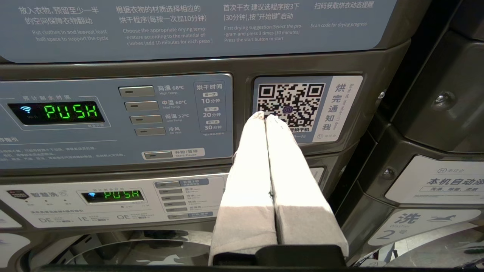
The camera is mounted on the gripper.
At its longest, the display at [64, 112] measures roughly 7 centimetres.
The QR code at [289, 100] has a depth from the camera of 23 centimetres.
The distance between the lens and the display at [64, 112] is 21 centimetres.
